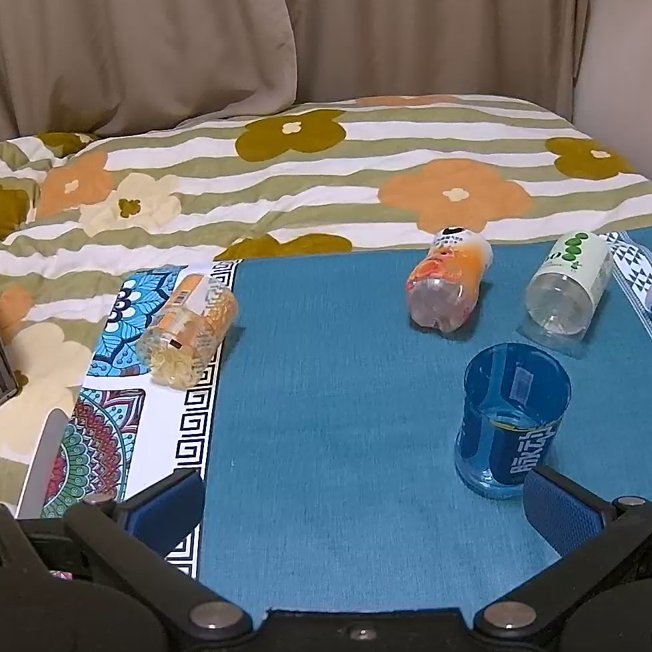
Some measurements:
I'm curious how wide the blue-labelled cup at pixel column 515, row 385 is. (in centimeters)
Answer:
approx. 6 cm
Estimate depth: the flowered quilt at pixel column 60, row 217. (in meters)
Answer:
approx. 0.97 m
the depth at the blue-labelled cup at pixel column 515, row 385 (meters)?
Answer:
approx. 0.32 m
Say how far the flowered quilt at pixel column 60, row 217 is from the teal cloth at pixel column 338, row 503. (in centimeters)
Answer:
approx. 104 cm
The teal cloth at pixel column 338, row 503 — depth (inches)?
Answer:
approx. 13 in
